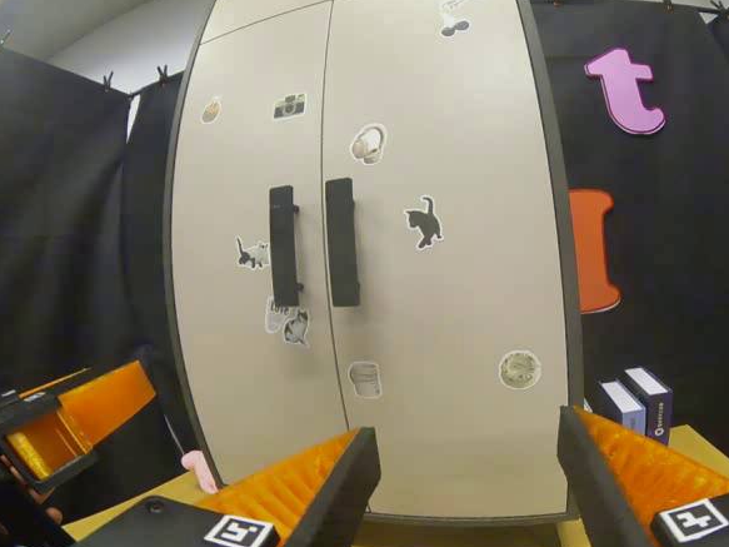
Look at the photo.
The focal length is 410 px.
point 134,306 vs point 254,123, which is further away point 134,306
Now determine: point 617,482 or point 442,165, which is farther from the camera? point 442,165
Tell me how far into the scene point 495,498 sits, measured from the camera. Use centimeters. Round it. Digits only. 37
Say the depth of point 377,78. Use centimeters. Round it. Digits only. 41
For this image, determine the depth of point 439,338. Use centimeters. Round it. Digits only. 38
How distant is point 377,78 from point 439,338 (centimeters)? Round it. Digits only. 33
